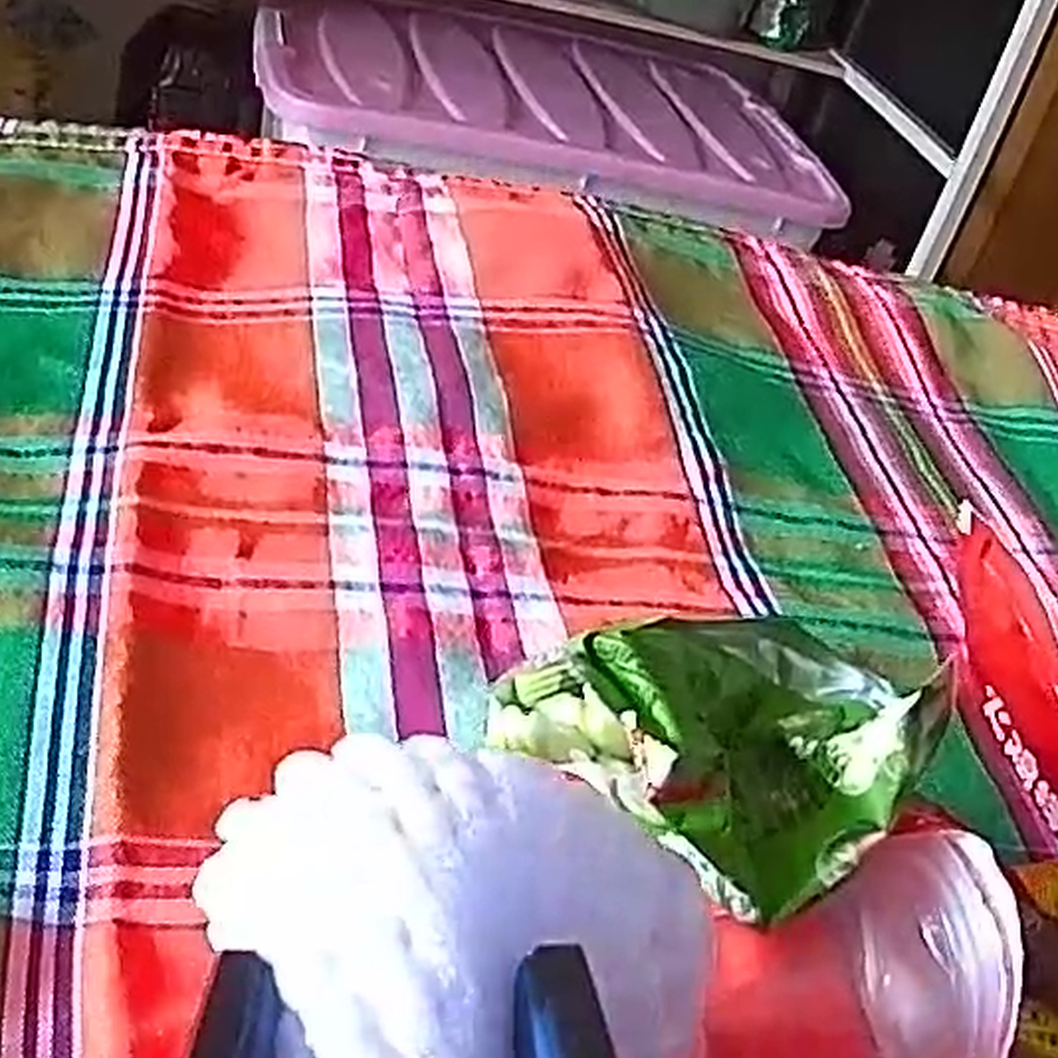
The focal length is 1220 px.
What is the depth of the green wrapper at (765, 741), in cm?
16.5
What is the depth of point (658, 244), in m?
0.344
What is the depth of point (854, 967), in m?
0.172
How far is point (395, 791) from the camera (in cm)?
12.4
